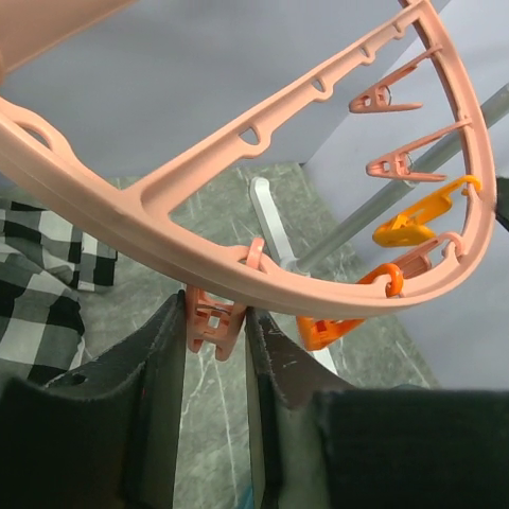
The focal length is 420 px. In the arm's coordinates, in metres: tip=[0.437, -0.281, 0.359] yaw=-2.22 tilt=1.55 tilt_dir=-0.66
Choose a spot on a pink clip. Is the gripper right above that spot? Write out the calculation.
Pink clip: pixel (205, 310)
Where the gripper would land: (58, 471)
Error right in the image ≈ -0.009 m, after correcting for the viewing angle (in raw pixels, the point is right of the landing spot)
Error up in the image ≈ -0.008 m, after correcting for the viewing angle (in raw pixels, the point is above the landing spot)
Image right, in the arm's axes = (cos(yaw), sin(yaw)) = (cos(-2.22), sin(-2.22)) = (-0.605, -0.797)
Image up, in the arm's axes = (-sin(yaw), cos(yaw)) = (0.797, -0.605)
Move = error right * image right + error up * image up = -0.009 * (-0.605, -0.797) + (-0.008) * (0.797, -0.605) = (-0.001, 0.012) m
New position = tip + move = (0.437, -0.281) + (-0.001, 0.012) = (0.436, -0.269) m
Distance to move = sqrt((-0.001)^2 + 0.012^2) = 0.012 m
Lined up (within 0.02 m)? 0.012 < 0.02, so yes
